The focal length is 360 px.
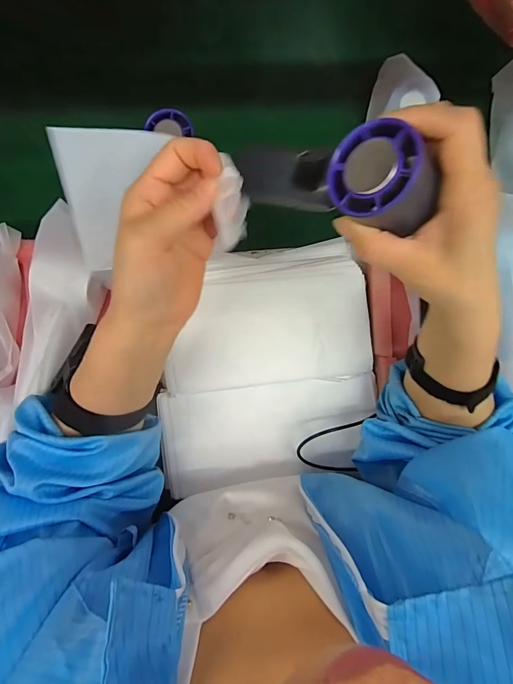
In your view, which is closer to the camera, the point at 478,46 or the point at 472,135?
the point at 472,135

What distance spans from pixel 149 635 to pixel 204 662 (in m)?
0.039

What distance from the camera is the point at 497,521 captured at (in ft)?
0.714

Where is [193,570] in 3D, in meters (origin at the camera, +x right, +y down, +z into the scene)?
(-0.045, 0.166, 0.261)

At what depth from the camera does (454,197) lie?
20.1 cm

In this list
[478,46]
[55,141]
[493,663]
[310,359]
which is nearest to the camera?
[493,663]

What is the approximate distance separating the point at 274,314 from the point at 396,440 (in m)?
0.173

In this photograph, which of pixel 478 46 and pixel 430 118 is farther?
pixel 478 46

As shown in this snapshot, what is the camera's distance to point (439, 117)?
0.188 metres

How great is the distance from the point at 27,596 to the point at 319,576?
179 millimetres

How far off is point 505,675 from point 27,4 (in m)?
0.843

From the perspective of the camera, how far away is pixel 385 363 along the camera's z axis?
1.365 ft

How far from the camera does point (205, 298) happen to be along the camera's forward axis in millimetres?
375

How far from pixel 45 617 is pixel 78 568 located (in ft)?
0.109

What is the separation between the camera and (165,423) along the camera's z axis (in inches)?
15.69

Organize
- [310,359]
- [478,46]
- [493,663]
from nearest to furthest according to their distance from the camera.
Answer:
[493,663]
[310,359]
[478,46]

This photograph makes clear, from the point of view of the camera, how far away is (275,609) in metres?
0.240

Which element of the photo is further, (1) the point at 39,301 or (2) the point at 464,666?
(1) the point at 39,301

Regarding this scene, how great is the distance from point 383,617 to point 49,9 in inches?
31.96

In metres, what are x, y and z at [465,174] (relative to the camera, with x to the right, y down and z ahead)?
(0.111, -0.089, 0.192)

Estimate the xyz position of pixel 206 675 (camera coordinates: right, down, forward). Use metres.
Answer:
(-0.028, 0.185, 0.200)

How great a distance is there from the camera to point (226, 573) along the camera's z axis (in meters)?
0.240

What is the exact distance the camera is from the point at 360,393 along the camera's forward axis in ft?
1.382
